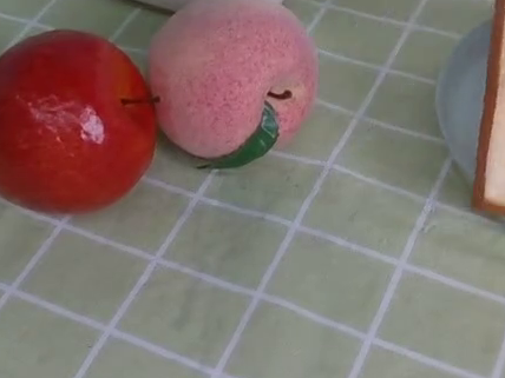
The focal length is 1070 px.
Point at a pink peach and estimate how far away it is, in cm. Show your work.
Location: (234, 64)
Edge pixels: (151, 89), (317, 56)
Span in pixels = sqrt((317 - 151)^2 + (89 - 56)^2) = 169 px
Real span: about 7.6 cm
Depth = focal length * real span / span in pixels = 1070 * 7.6 / 169 = 48.1 cm
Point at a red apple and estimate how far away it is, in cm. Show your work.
Location: (60, 117)
Edge pixels: (61, 31), (61, 213)
Span in pixels = 213 - 31 = 182 px
Real span: about 7.9 cm
Depth = focal length * real span / span in pixels = 1070 * 7.9 / 182 = 46.4 cm
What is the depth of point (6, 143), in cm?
44.2
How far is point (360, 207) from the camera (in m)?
0.477
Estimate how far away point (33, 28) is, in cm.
59.8
